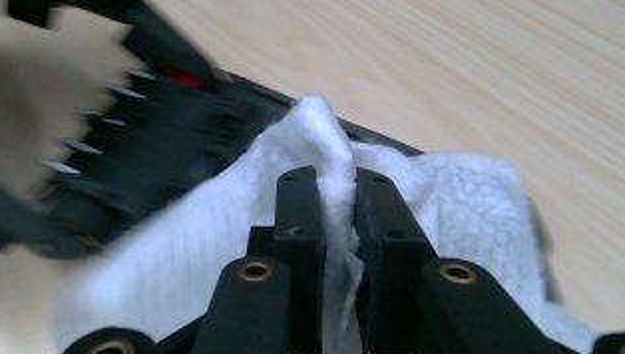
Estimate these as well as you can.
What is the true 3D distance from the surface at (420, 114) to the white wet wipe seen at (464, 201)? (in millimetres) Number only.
87
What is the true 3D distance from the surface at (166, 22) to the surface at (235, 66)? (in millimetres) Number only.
59
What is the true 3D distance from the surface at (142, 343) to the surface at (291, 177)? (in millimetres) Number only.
47
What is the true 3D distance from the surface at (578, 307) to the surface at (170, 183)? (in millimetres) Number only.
128
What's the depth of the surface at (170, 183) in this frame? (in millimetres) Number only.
109
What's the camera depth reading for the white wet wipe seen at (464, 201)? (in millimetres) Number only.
107
